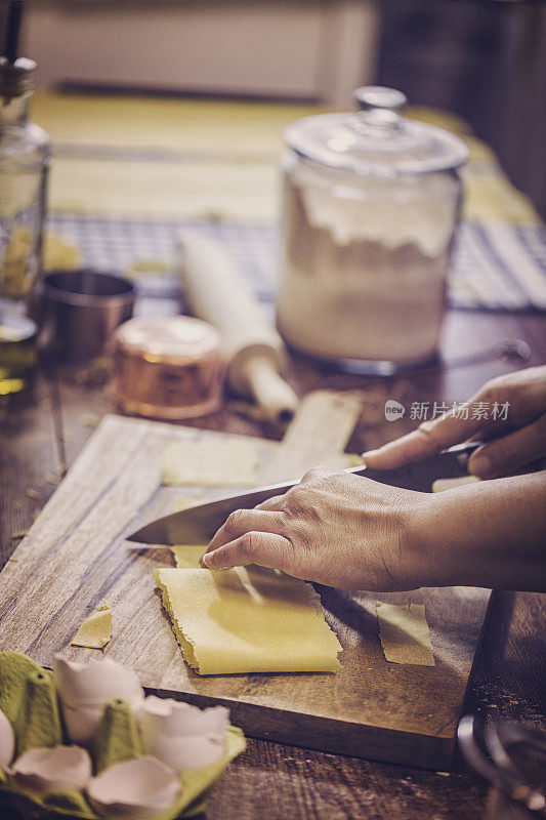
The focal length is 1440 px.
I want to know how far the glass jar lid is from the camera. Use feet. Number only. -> 4.0
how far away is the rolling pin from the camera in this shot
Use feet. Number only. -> 4.1
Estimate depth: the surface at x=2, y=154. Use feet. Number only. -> 3.8
